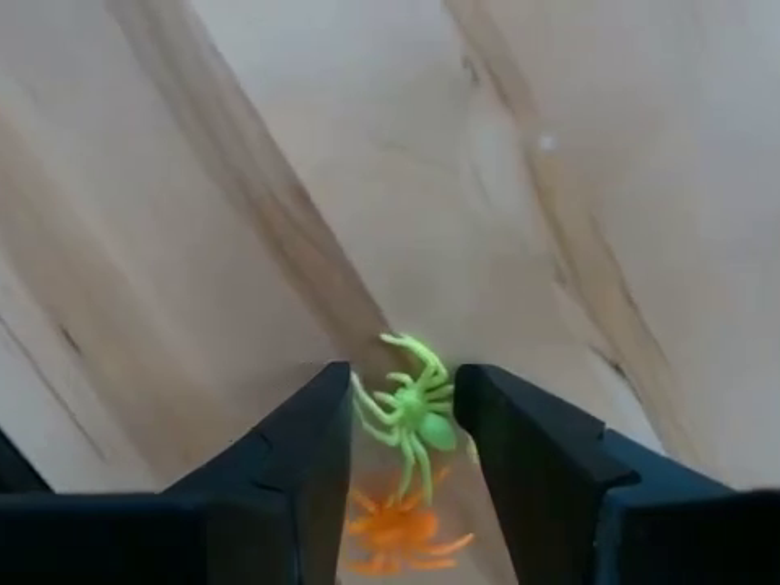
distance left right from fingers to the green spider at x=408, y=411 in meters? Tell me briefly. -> Roughly 0.004 meters to the left for the green spider at x=408, y=411.
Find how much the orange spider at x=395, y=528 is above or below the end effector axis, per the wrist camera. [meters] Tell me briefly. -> Just 0.028 meters down.
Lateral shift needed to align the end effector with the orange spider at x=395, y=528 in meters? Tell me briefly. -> Roughly 0.006 meters to the left.
